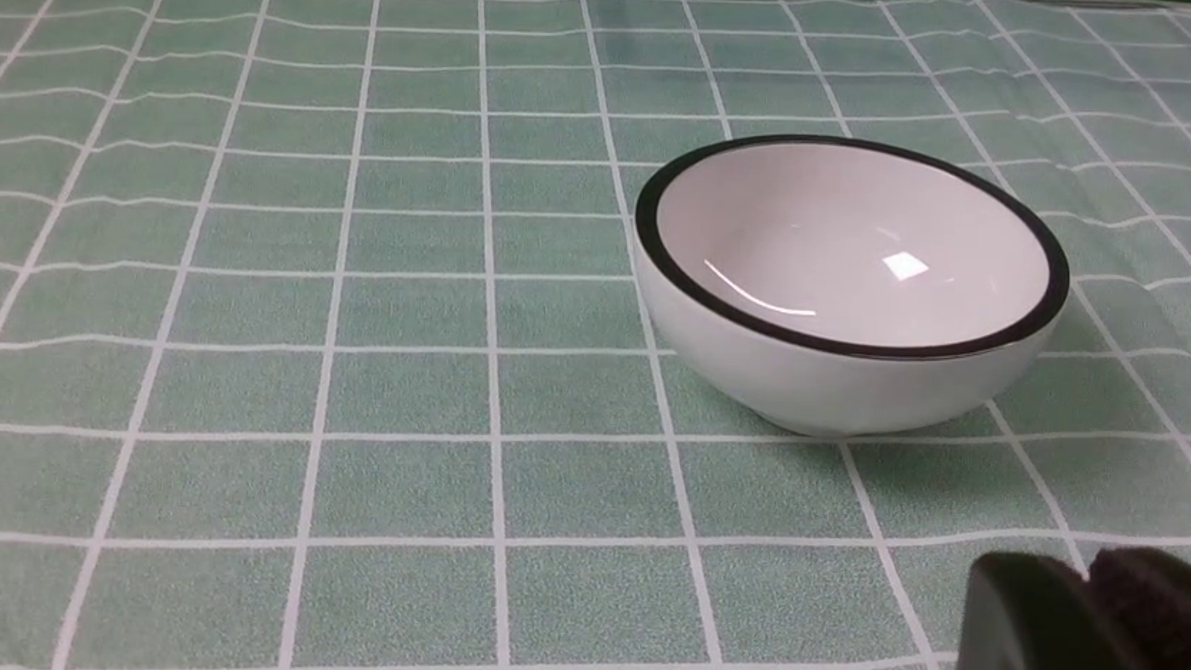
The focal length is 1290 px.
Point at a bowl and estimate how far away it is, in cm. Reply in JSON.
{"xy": [848, 274], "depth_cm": 38.2}
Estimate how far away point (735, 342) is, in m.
0.311
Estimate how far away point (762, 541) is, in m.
0.323
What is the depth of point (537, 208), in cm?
44.7
